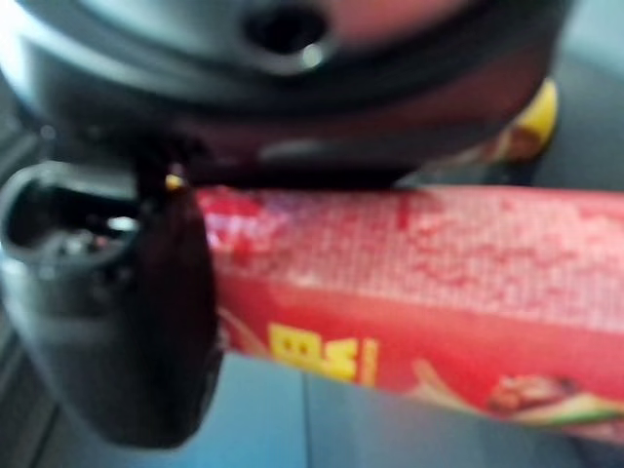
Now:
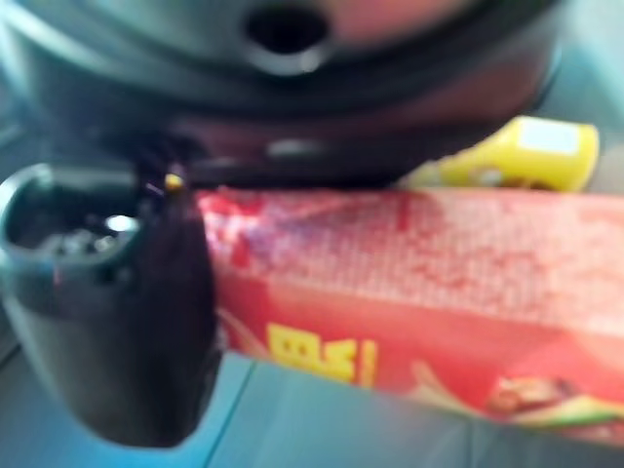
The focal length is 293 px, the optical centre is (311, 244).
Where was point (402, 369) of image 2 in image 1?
moved
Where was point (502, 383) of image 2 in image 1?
moved
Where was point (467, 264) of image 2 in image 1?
moved
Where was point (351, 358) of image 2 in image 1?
moved
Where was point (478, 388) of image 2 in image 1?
moved
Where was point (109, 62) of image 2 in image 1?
moved
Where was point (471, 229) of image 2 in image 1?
moved
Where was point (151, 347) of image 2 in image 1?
on the gripper
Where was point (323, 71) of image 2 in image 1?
moved
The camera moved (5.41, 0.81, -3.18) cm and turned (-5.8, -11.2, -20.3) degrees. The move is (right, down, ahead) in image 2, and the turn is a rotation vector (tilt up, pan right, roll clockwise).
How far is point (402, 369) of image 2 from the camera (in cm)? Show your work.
In image 1: it moved, so can't triangulate
Estimated depth ≈ 6.8 cm
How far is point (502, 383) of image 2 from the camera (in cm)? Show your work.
In image 1: it moved, so can't triangulate
Estimated depth ≈ 6.4 cm
